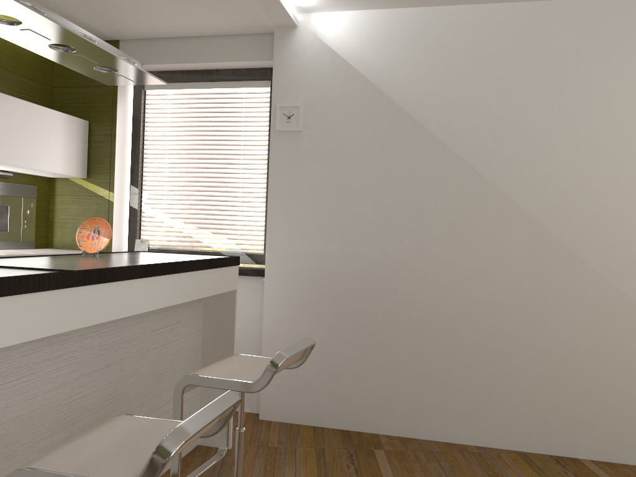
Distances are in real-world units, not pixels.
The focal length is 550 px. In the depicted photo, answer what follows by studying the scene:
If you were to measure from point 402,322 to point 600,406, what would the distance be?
49.2 inches

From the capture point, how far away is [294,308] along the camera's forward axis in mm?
3701

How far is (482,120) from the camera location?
3425mm

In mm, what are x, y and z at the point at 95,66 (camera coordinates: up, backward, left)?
(800, -2565, 1034)

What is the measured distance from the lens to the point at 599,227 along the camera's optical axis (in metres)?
3.27

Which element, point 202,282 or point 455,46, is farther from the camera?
point 455,46

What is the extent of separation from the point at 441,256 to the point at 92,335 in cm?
212

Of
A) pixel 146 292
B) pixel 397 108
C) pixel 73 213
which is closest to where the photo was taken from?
pixel 146 292

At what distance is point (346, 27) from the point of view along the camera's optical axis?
3617 mm

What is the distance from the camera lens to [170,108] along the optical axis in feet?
13.9

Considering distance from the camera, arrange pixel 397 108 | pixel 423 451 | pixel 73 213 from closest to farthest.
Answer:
1. pixel 423 451
2. pixel 397 108
3. pixel 73 213

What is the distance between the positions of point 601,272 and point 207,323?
92.9 inches

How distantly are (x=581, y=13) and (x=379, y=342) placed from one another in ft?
7.73

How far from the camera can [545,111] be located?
3341 millimetres

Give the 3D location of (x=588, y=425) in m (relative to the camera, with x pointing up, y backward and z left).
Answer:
(-1.11, -3.29, -1.62)

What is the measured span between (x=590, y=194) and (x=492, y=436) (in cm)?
159

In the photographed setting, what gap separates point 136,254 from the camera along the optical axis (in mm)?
3006

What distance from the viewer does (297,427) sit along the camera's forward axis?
363cm

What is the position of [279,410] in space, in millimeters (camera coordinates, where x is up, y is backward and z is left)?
(-1162, -3726, 263)

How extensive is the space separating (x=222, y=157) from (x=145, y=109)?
75cm

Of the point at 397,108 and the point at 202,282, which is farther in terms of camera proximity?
the point at 397,108

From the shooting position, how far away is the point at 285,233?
3716 millimetres

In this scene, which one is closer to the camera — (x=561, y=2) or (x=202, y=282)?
(x=202, y=282)
